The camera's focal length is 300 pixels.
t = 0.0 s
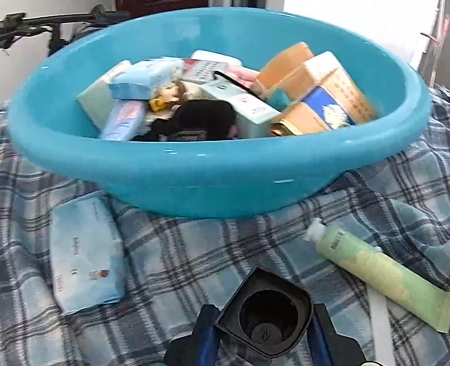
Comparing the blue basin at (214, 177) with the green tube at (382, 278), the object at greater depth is the green tube.
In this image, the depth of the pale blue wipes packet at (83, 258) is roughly 177 mm.
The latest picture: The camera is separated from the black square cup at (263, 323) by 114 mm.
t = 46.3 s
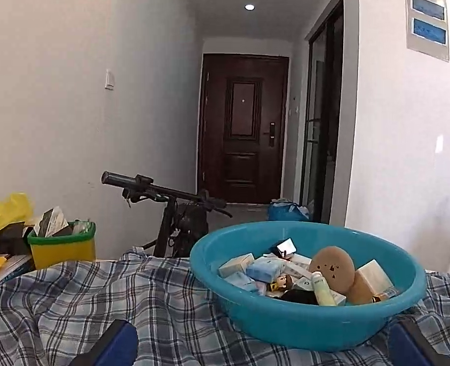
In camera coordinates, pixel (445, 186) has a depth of 1554 mm.
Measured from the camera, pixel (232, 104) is 4249 mm away.
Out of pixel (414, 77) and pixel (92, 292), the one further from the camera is pixel (414, 77).
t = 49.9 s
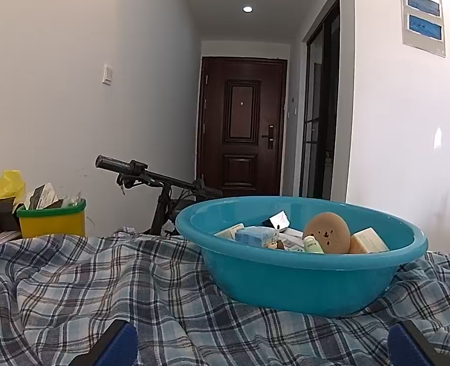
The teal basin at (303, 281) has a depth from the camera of 276 mm.
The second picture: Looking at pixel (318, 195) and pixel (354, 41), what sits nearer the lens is pixel (354, 41).
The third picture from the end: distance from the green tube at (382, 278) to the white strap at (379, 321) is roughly 27 mm
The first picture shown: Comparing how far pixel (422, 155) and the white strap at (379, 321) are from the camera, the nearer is the white strap at (379, 321).
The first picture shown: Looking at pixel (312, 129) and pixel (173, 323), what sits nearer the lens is pixel (173, 323).
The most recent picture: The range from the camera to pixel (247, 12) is 3107 mm.
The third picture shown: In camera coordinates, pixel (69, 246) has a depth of 481 mm.
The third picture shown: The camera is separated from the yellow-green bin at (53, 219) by 485 mm.
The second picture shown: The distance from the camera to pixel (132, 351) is 95 mm.
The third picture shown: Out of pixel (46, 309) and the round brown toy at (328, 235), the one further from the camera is the round brown toy at (328, 235).
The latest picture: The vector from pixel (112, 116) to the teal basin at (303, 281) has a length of 1449 mm.
